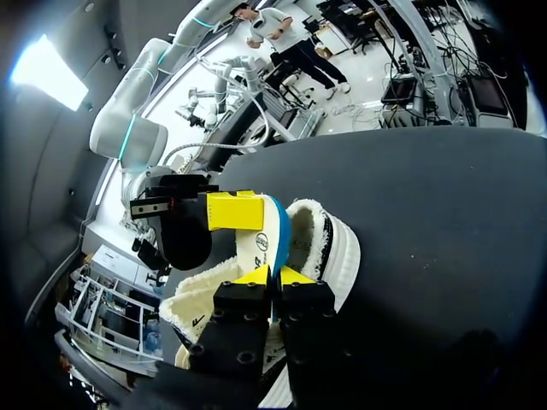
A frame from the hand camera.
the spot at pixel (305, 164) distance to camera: 254 millimeters
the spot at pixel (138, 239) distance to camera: 2750 millimeters
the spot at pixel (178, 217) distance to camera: 164 millimeters
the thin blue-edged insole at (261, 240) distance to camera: 120 millimeters
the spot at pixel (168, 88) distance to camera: 3325 millimeters
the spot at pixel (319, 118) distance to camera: 1818 millimeters
